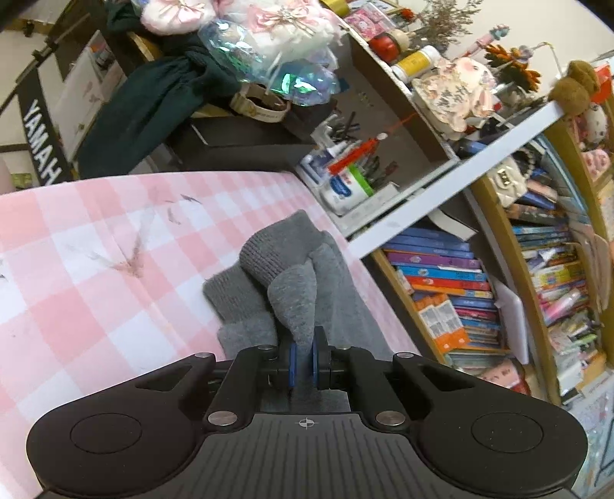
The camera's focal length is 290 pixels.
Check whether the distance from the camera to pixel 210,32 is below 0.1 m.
Nope

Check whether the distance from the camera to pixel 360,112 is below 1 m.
Yep

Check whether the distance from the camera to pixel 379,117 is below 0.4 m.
Nope

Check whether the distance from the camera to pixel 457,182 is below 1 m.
Yep

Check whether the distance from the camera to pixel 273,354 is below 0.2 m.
Yep

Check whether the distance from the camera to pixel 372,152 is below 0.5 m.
Nope

